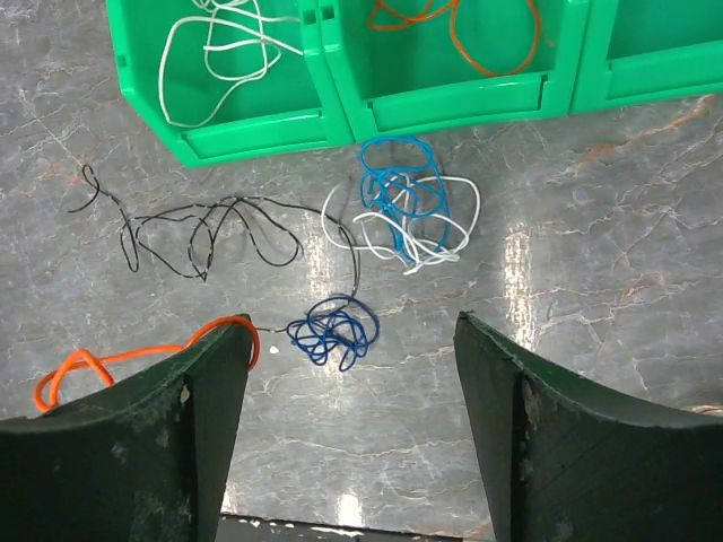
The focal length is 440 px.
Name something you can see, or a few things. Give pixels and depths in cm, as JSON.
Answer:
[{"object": "tray", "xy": [452, 110], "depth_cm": 24.3}]

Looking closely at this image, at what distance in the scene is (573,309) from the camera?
28.3 centimetres

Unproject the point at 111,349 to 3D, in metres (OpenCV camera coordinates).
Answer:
(-0.215, 0.068, 0.380)

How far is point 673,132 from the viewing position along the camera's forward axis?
253 millimetres

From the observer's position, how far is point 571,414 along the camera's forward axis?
0.071 m

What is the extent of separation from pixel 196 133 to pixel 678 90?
26.9 cm

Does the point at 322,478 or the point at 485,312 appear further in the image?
the point at 322,478

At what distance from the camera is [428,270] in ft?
0.990

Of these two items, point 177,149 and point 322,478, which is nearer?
point 177,149

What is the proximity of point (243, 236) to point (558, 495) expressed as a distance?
0.290 metres

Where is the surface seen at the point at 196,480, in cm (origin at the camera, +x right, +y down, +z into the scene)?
(-3.6, 4.6, 9.6)

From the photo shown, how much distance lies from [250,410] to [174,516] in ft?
0.932

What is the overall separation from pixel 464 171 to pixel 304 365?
0.183 meters

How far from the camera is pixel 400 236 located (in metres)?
0.297

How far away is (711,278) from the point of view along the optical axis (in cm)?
26.1

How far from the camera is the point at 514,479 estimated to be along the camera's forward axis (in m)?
0.096

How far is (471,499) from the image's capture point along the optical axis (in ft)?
1.062

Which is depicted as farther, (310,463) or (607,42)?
(310,463)
